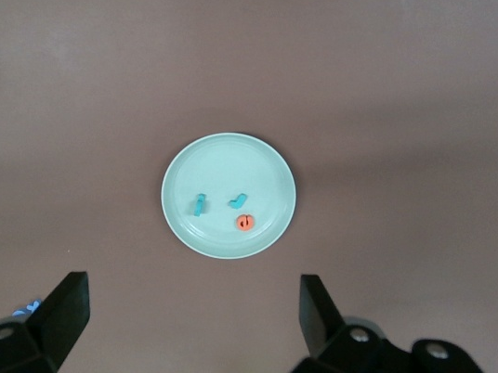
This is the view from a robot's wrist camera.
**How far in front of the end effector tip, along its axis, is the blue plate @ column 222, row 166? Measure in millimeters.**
Approximately 380 millimeters.

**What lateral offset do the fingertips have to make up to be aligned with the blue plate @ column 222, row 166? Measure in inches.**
Probably 0.6 inches to the right.

